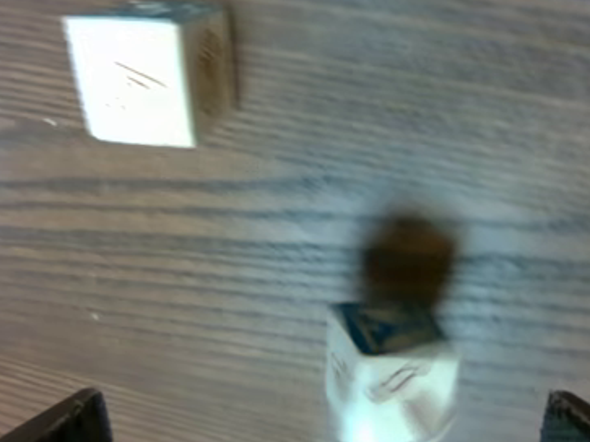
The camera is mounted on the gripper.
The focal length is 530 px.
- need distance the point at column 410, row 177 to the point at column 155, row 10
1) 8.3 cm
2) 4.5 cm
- 1
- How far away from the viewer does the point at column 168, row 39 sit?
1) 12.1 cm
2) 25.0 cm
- 1
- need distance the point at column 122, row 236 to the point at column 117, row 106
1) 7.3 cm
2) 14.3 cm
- 1
